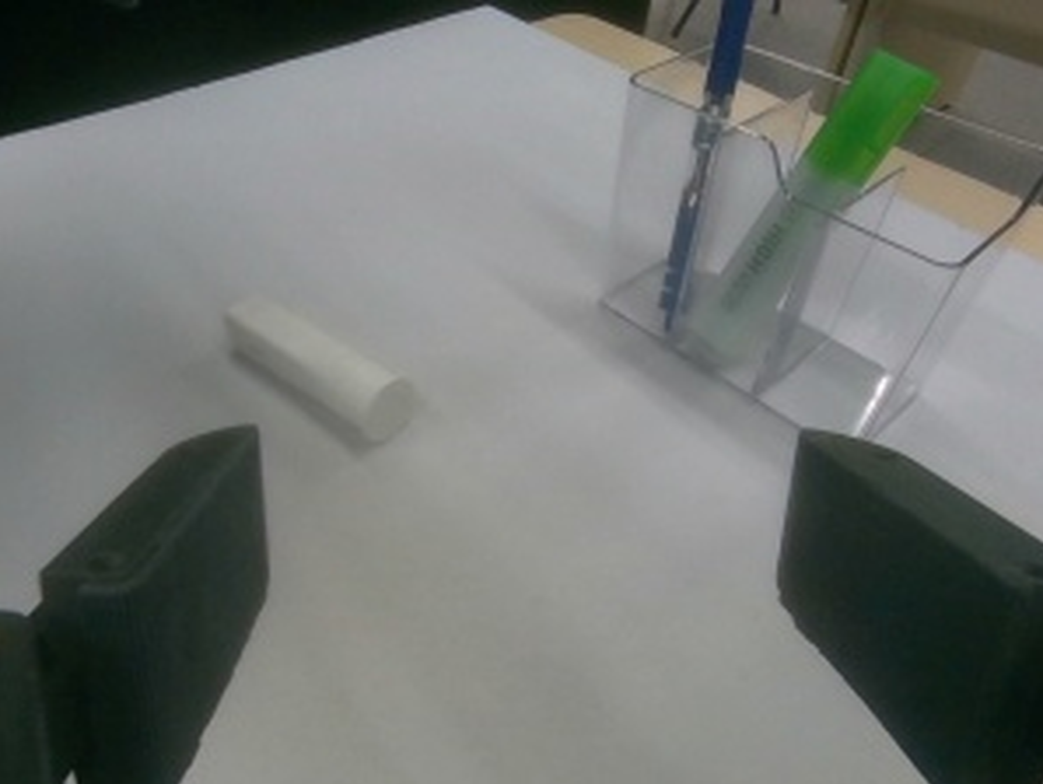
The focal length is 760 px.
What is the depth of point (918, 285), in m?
0.227
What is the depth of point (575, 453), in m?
0.285
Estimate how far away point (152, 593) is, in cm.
6.6
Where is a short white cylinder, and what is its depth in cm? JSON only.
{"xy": [323, 369], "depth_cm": 28.7}
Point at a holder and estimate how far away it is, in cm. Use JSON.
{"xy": [834, 358], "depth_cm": 26.3}
